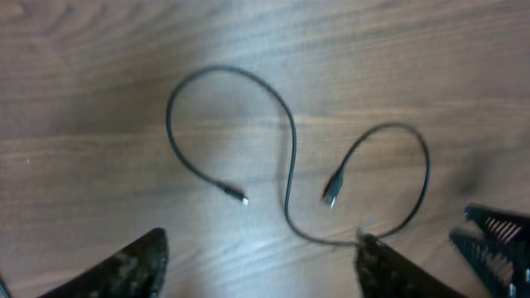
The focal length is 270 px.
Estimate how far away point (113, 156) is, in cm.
29.0
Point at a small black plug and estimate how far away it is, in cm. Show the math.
Location: (332, 189)
Edges: (326, 204), (339, 172)
Apparent span = √((339 − 326)² + (204 − 172)²) = 35 px
Actual span ≈ 4.6 cm
Distance from the camera = focal length × actual span ÷ apparent span = 270 × 4.6 ÷ 35 = 35.5 cm
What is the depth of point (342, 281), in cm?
40.6
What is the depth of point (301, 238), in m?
0.37
